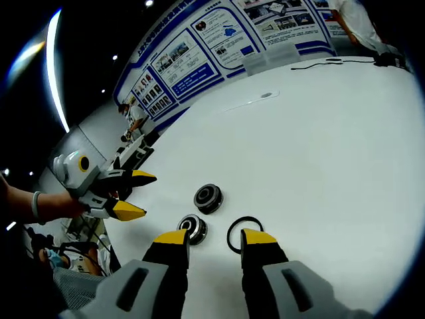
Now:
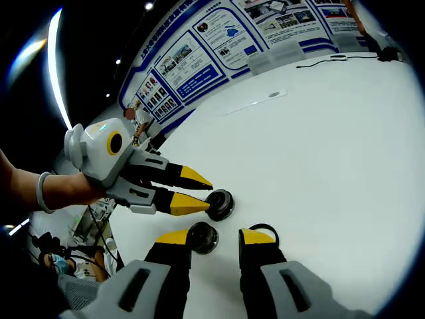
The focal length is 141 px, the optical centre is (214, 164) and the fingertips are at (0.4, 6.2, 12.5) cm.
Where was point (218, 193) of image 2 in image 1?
[207, 188]
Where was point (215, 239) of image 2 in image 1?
[204, 231]
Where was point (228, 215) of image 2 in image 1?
[216, 208]
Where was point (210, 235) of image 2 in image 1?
[198, 227]
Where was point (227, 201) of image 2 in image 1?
[215, 194]
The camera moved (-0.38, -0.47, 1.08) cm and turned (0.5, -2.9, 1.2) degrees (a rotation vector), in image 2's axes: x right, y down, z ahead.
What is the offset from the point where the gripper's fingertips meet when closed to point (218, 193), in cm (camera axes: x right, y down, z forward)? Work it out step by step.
Same point in image 1: (207, 188)
Lens distortion: small
Corrected for the turn = (207, 188) rotated by (-0.5, 2.9, -1.2) degrees = (215, 189)
Parallax in y = 189 - 193 = -4 px, too small to triangulate
Depth by eye ≈ 19.5 cm
Right of the camera ≈ 0.4 cm
Down from the camera ≈ 4.1 cm
Offset = (right, down, depth) - fingertips = (0.4, 4.1, 19.5) - (0.4, 6.2, 12.5) = (0.0, -2.1, 7.0) cm
Between the fingers? no
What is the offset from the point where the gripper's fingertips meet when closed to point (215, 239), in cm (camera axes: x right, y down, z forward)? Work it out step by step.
Same point in image 1: (204, 231)
Lens distortion: small
Corrected for the turn = (204, 231) rotated by (-0.5, 2.9, -1.2) degrees = (213, 232)
Parallax in y = 232 - 239 = -7 px, too small to triangulate
Depth by eye ≈ 15.6 cm
Right of the camera ≈ 0.1 cm
Down from the camera ≈ 9.2 cm
Offset = (right, down, depth) - fingertips = (0.1, 9.2, 15.6) - (0.4, 6.2, 12.5) = (-0.3, 3.0, 3.1) cm
Between the fingers? no
